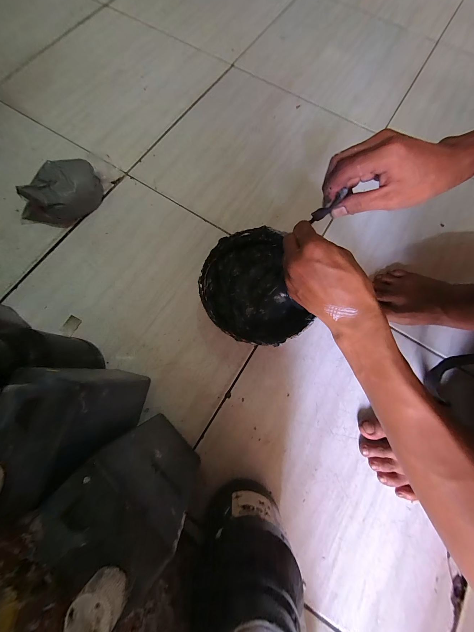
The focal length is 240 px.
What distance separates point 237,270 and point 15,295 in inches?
15.01

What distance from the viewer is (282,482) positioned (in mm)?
363

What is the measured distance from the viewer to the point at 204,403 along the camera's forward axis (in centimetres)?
38.3

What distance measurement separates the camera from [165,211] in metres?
0.452

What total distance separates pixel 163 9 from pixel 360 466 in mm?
1185

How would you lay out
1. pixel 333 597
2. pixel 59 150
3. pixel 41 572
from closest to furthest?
pixel 41 572 < pixel 333 597 < pixel 59 150

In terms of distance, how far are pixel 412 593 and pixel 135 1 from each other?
1369 millimetres

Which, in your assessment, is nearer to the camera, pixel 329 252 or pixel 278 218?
pixel 329 252

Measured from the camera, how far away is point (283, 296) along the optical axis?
34.0 cm

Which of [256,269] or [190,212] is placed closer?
[256,269]

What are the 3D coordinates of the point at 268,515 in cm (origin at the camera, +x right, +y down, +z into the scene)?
(3.4, 21.3, 27.7)

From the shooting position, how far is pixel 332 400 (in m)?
0.390

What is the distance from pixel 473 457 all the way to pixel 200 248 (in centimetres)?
42.1

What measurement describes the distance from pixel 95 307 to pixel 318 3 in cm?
98.0

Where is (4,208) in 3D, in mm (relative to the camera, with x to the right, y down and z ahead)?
(-446, -209, 450)

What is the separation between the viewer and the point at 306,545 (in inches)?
13.82

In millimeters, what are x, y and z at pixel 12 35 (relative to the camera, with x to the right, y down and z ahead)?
(-593, -740, 581)

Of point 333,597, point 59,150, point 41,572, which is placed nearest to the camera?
point 41,572

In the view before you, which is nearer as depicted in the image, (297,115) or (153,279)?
(153,279)

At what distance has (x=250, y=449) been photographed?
37.4 cm

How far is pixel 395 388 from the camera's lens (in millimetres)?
217

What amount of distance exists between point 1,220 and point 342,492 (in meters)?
0.741

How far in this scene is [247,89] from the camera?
1.748ft
